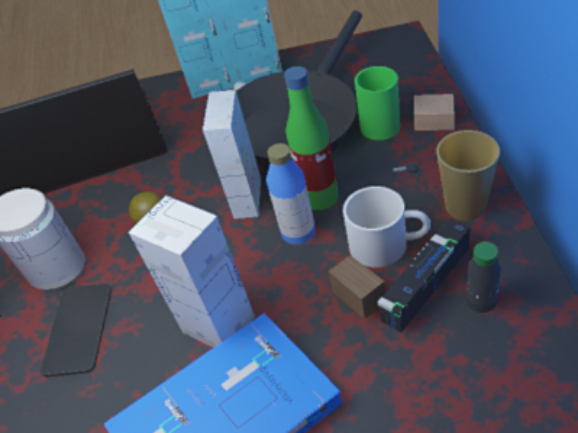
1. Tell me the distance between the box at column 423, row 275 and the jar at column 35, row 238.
0.531m
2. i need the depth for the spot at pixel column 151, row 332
0.958m
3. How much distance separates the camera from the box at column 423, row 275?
0.881m
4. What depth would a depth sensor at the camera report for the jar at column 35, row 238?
0.974m
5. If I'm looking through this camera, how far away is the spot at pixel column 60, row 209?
1.172m
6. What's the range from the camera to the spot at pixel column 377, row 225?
1.020m
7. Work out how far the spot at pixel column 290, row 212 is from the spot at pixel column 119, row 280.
0.279m
